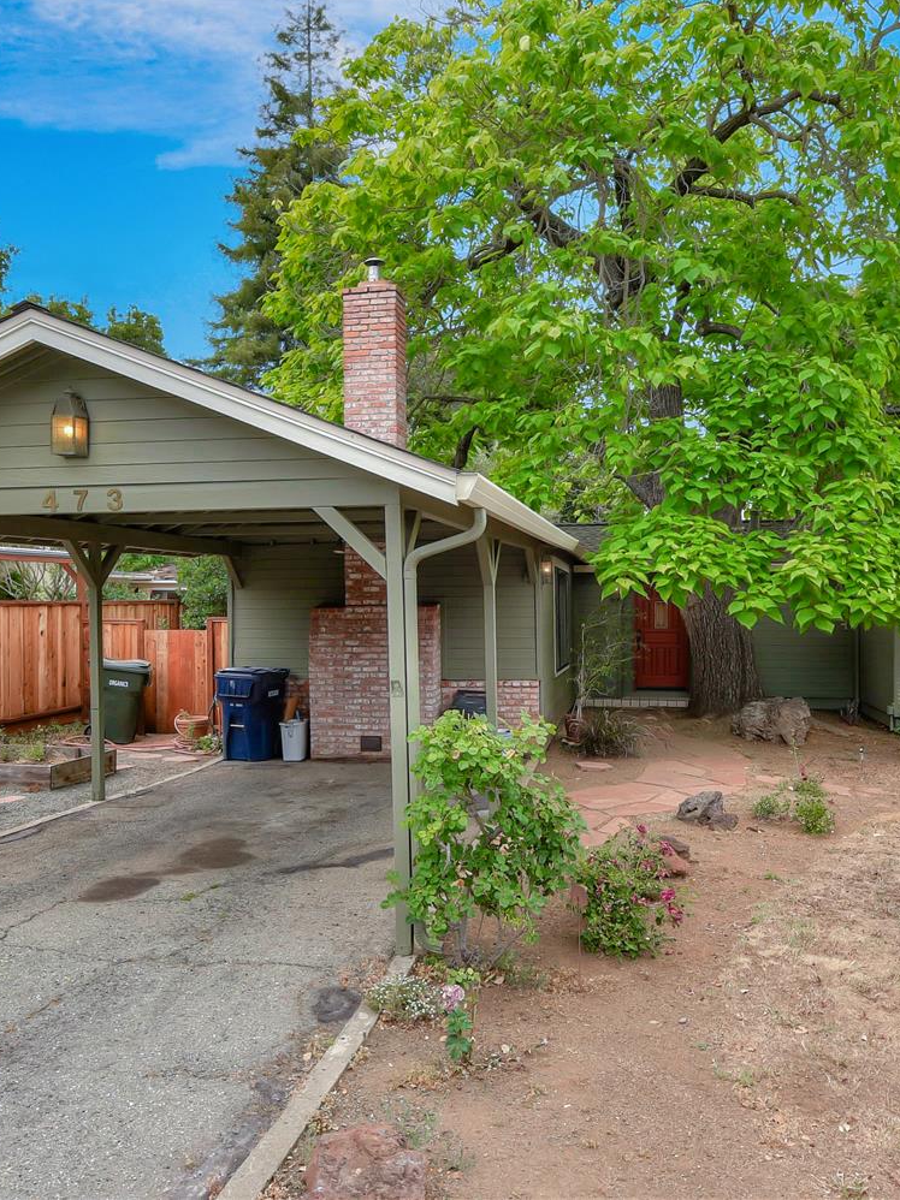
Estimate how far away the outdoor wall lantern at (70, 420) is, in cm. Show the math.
Edges: (70, 391), (70, 458)
True size ≈ 39.7 cm
Size in the image = 458 − 391 = 67 px
Focal length ≈ 910 px
Distance from the camera = focal length × true size ÷ size in the image = 910 × 39.7 ÷ 67 = 539.2 cm
